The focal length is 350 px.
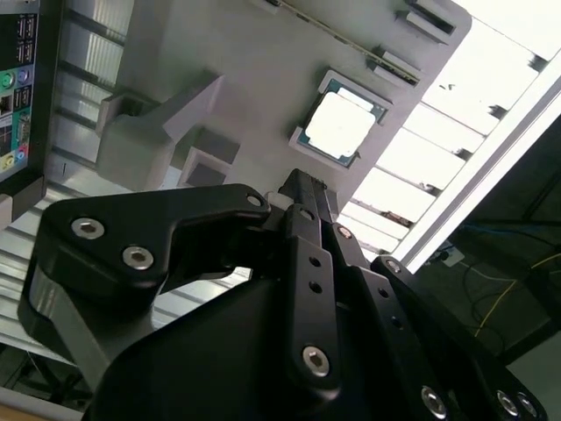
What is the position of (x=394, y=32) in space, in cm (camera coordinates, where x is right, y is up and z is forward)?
(8.1, 12.4, 24.1)

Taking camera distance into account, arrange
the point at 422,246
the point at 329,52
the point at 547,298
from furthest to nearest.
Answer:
the point at 547,298, the point at 422,246, the point at 329,52

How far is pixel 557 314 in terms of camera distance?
119.3 cm

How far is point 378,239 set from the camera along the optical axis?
342mm

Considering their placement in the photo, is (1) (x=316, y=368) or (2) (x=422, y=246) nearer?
(1) (x=316, y=368)

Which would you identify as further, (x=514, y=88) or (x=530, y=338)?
(x=530, y=338)

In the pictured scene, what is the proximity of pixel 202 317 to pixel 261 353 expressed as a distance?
1.4 cm

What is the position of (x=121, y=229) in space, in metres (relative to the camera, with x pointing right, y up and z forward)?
(-0.034, -0.004, 0.075)

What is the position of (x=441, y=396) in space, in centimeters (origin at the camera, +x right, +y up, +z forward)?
(3.2, -3.6, 6.7)

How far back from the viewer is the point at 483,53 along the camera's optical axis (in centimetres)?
25.0

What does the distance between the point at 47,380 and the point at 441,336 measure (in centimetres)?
227.6

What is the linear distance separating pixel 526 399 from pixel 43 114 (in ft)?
1.119

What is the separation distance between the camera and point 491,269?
137.0 centimetres

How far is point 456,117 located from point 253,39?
170mm

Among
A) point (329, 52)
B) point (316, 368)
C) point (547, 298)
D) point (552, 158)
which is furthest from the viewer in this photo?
point (547, 298)

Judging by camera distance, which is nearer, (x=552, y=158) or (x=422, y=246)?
(x=422, y=246)

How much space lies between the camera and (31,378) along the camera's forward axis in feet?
6.384

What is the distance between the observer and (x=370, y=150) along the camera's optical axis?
28.7cm

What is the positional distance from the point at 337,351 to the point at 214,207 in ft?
0.171

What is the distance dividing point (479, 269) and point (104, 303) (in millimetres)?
1563

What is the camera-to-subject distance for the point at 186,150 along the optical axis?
11.92 inches

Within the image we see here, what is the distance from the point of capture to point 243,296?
80 mm

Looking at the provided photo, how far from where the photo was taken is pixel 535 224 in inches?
46.13
